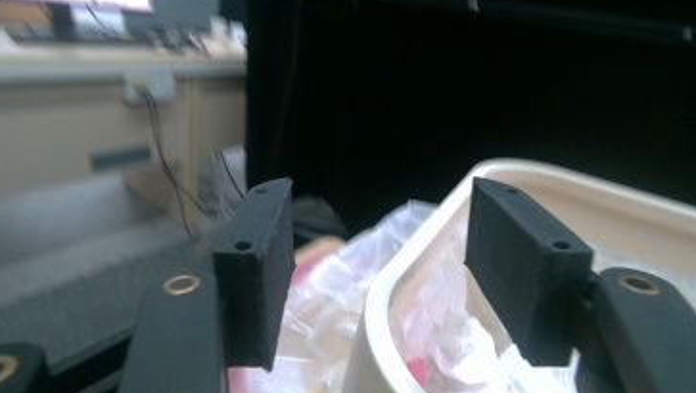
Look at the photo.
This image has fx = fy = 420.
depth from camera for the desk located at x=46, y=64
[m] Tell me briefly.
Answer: About 1.11 metres from the camera.
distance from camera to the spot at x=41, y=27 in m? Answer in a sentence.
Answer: The depth is 1.38 metres.
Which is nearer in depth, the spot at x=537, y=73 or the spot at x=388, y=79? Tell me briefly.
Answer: Should be the spot at x=537, y=73.
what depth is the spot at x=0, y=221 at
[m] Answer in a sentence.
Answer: The spot at x=0, y=221 sits about 1.53 metres away.
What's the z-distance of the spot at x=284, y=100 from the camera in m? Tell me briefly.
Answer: 1.43 metres.
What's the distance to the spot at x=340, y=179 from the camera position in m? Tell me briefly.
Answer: Close to 1.58 metres.
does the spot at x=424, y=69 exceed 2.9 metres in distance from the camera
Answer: no
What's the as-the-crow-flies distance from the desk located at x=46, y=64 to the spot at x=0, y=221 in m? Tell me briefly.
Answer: roughly 0.78 metres
